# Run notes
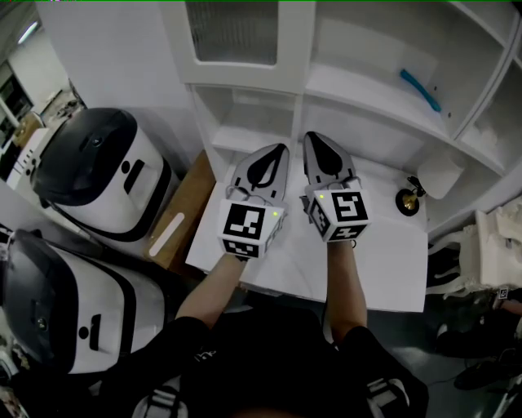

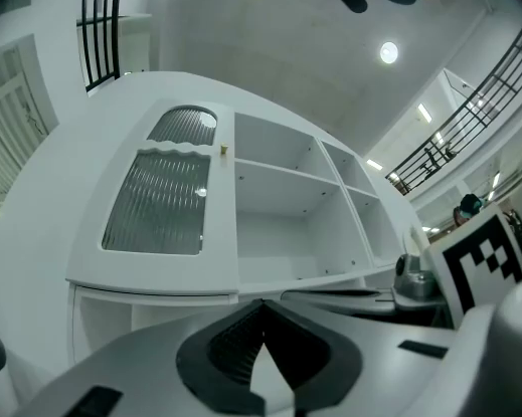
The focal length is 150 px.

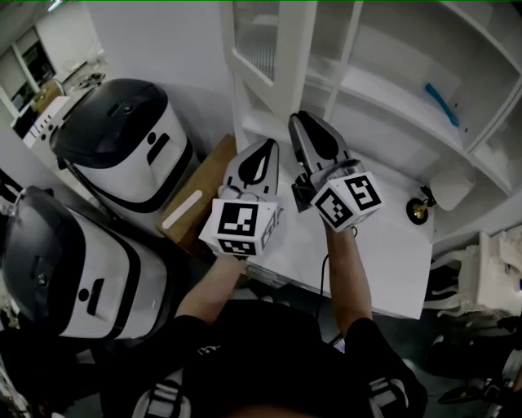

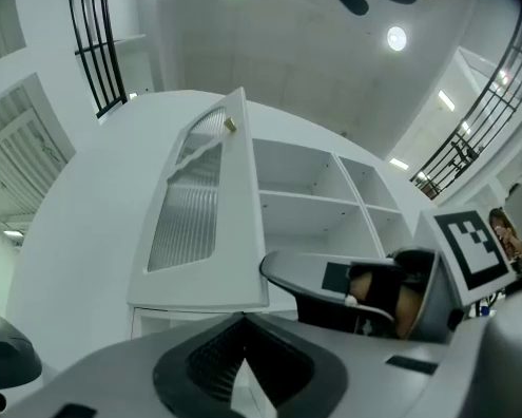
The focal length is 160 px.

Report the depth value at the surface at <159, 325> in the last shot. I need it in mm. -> 300 millimetres.
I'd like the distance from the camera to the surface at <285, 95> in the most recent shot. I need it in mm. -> 3536 millimetres.
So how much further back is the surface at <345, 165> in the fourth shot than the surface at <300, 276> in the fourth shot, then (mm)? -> 670 millimetres.
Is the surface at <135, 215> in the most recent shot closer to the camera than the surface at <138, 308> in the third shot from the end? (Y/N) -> N.
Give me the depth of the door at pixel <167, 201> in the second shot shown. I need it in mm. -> 267 millimetres.
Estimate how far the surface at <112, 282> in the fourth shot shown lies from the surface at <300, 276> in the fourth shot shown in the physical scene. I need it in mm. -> 700 millimetres.
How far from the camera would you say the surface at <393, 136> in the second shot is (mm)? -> 3741 millimetres.
